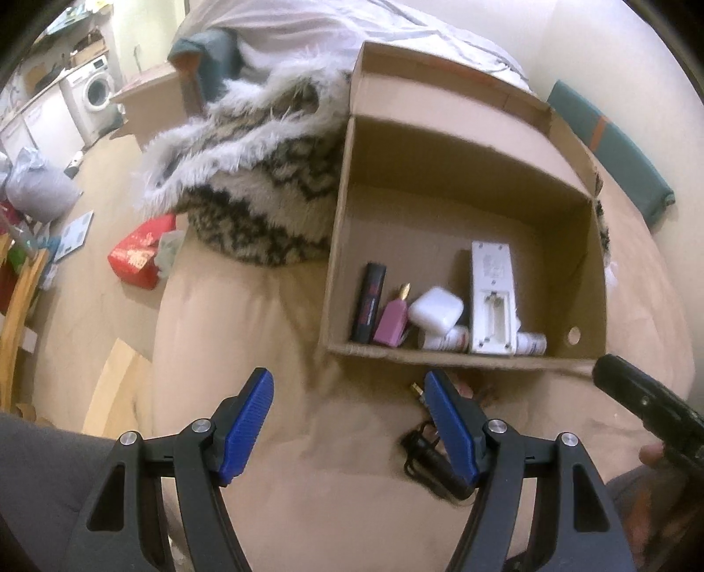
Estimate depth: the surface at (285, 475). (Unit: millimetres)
191
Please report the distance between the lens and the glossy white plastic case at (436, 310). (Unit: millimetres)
235
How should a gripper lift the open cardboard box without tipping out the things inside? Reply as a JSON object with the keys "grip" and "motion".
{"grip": "hold a side wall firmly without crushing it", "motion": "lift slowly and keep the box level"}
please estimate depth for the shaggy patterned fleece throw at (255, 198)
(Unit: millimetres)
238
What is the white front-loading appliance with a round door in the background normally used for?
Washing clothes
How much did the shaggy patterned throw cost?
The photo can't tell us what the throw cost.
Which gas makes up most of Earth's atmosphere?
Nitrogen
